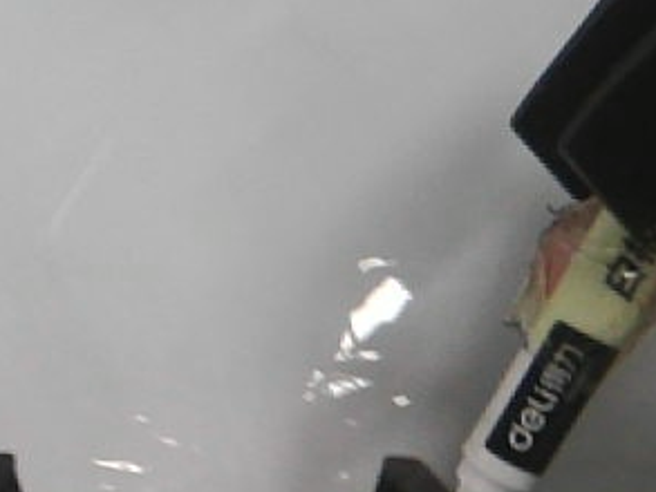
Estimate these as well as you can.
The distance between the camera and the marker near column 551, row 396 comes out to 0.200 m.
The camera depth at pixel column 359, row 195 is 0.279 m.
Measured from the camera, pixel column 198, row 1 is 0.271 m away.
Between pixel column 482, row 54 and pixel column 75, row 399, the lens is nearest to pixel column 75, row 399.
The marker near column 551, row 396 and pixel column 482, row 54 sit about 0.140 m from each other.
